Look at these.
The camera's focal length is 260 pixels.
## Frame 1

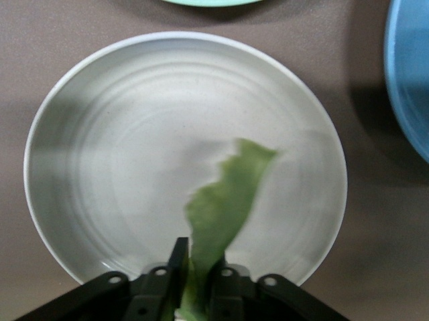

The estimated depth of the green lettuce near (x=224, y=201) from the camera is 167 millimeters.
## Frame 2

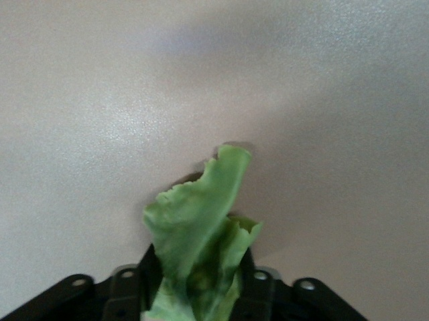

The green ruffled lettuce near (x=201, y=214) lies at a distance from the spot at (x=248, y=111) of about 59 millimeters.
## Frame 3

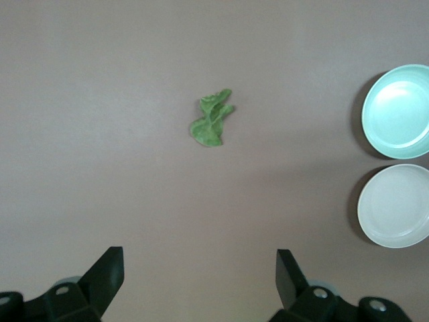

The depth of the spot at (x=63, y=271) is 619 millimeters.
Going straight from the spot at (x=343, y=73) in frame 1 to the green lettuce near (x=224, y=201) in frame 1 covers 106 millimeters.
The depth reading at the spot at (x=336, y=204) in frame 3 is 605 millimeters.
